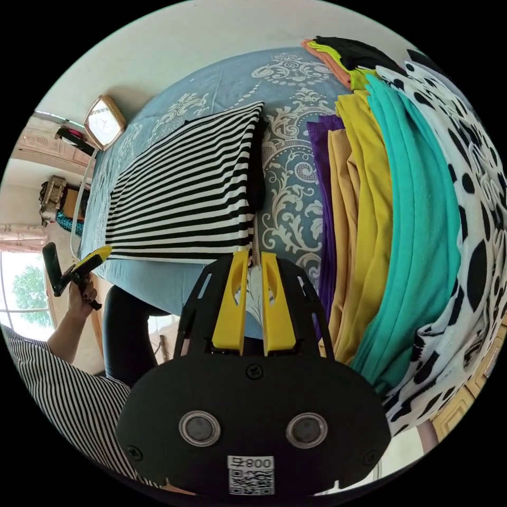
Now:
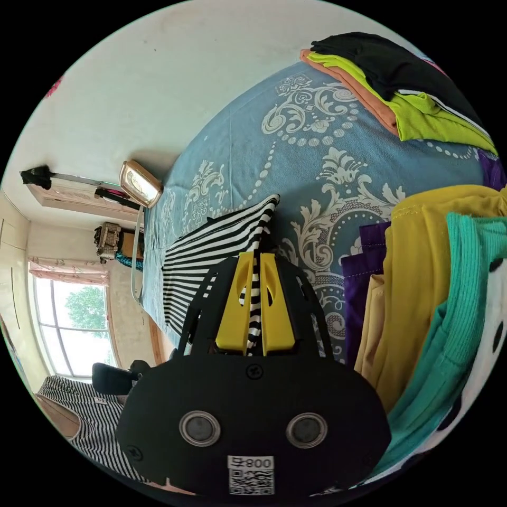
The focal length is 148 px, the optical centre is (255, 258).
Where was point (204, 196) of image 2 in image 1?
[180, 115]
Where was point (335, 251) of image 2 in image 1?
[300, 128]
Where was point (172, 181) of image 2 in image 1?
[140, 117]
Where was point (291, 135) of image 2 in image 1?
[275, 79]
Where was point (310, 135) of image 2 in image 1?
[290, 81]
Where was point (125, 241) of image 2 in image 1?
[68, 198]
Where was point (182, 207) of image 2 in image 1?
[150, 131]
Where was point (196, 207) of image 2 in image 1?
[168, 125]
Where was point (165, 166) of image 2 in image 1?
[136, 106]
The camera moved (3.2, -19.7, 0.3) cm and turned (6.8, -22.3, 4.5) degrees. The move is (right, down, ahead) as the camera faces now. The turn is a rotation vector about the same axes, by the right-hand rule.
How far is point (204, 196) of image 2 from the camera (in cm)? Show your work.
Same point in image 1: (180, 115)
Lens distortion: too large to triangulate
Depth by eye ≈ 41.8 cm
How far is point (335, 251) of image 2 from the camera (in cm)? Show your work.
Same point in image 1: (300, 128)
Lens distortion: too large to triangulate
Depth by eye ≈ 17.0 cm
